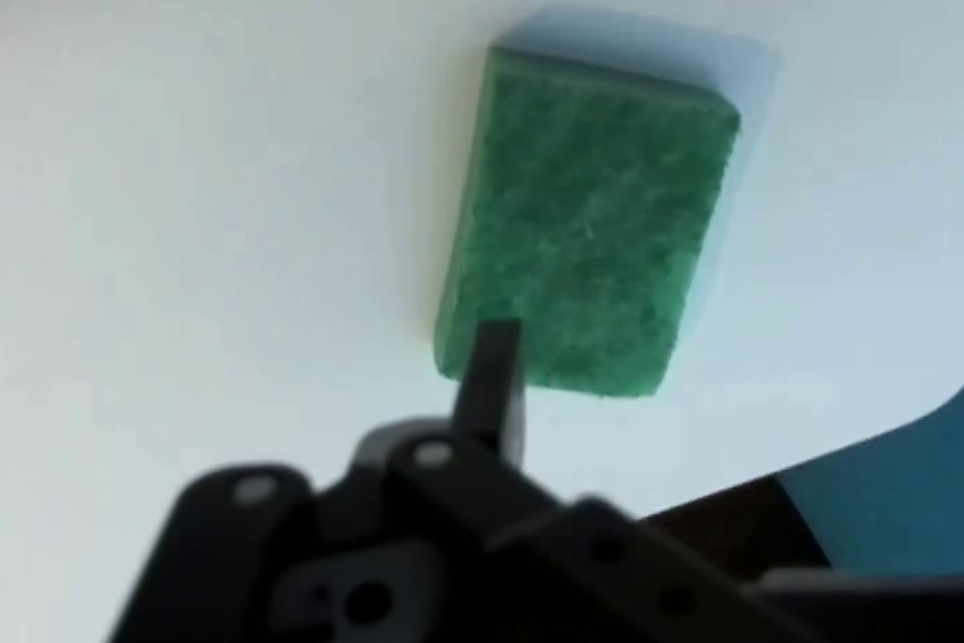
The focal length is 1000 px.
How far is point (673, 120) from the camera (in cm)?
23.9
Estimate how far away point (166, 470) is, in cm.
27.3
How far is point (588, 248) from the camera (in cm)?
24.9
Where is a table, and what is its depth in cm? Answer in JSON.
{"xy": [132, 296], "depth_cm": 25.1}
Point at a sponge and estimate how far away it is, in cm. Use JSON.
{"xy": [594, 229], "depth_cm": 24.7}
